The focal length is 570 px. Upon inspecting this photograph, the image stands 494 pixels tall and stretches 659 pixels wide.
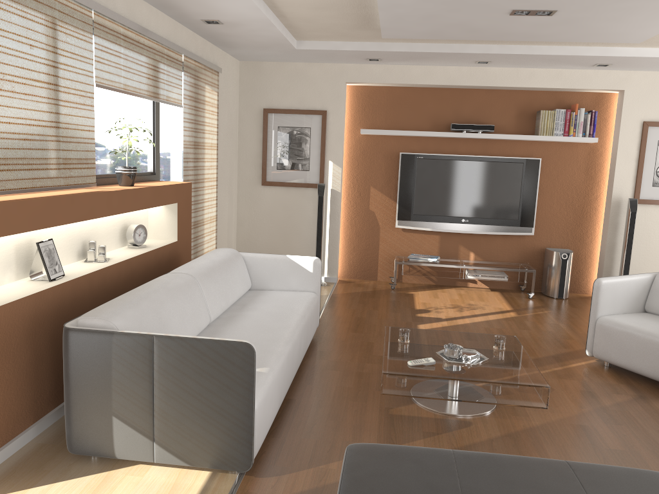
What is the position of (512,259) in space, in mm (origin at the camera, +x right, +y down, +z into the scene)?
(2167, 149, 6753)

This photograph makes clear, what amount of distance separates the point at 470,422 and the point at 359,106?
4.36 m

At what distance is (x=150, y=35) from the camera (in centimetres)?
412

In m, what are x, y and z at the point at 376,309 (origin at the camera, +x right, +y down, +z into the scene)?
(0.47, 0.62, 5.65)

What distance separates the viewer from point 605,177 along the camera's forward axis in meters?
6.50

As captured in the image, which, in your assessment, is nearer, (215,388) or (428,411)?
(215,388)

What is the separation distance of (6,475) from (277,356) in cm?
136

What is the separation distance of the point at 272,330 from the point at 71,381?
126 centimetres

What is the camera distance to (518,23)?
4.26m

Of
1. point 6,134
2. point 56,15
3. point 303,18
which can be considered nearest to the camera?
point 6,134

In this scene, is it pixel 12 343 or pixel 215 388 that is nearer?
pixel 215 388

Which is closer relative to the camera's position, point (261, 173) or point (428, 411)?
point (428, 411)

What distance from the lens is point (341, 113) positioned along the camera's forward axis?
21.3ft

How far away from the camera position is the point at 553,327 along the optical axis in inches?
207

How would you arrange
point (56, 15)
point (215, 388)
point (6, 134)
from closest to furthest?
point (215, 388), point (6, 134), point (56, 15)

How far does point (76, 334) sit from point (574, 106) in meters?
5.71

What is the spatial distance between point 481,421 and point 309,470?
1.13 m

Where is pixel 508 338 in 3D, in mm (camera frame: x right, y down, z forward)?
(1222, 621, 3891)

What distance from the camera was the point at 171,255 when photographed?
460 cm

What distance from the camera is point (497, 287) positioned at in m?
6.82

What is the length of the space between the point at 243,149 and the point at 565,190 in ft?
12.3

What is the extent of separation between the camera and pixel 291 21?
15.9ft

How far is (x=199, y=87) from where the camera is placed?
5243 mm
